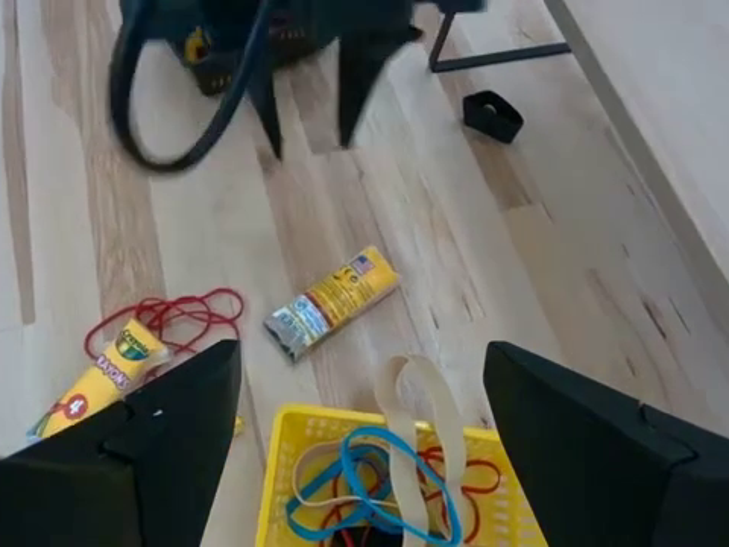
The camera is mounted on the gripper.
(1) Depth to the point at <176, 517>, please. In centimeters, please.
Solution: 7.0 cm
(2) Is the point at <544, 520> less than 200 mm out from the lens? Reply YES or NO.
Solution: YES
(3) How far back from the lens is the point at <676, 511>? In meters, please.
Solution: 0.060 m
